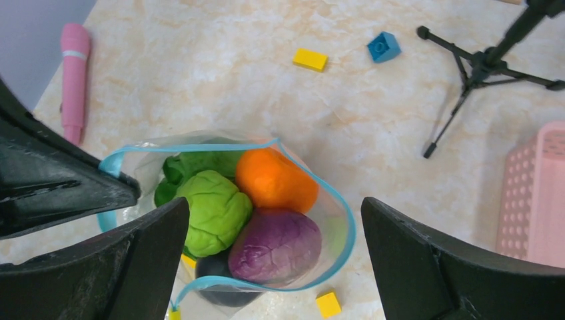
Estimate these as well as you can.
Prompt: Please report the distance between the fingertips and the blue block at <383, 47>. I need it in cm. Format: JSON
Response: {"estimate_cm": 35.9}

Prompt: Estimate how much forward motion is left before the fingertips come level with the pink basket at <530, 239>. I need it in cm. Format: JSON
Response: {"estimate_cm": 4.3}

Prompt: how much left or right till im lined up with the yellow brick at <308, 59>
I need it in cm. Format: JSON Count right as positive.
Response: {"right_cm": 4.5}

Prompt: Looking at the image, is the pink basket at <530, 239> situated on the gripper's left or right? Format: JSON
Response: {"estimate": "right"}

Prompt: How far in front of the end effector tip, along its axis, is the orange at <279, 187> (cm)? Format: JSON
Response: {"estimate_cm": 6.4}

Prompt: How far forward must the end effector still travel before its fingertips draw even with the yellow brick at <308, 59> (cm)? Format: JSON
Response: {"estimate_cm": 33.0}

